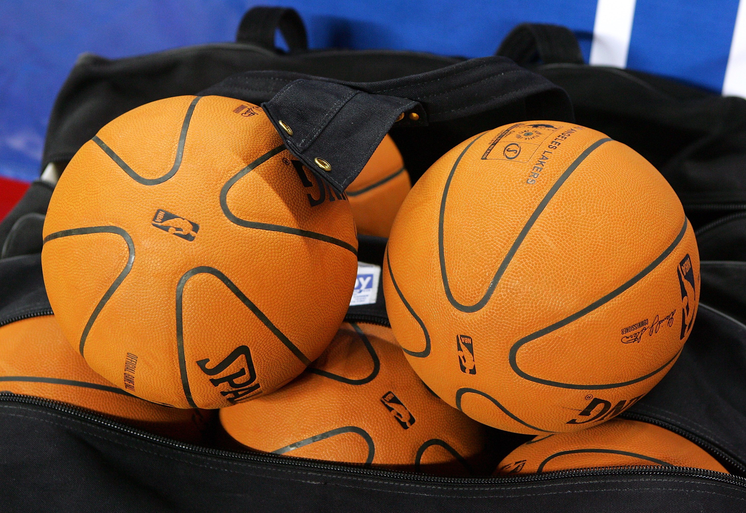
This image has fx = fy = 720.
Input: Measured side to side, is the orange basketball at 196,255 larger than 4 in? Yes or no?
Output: yes
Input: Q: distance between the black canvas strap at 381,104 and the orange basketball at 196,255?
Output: 7.7 in
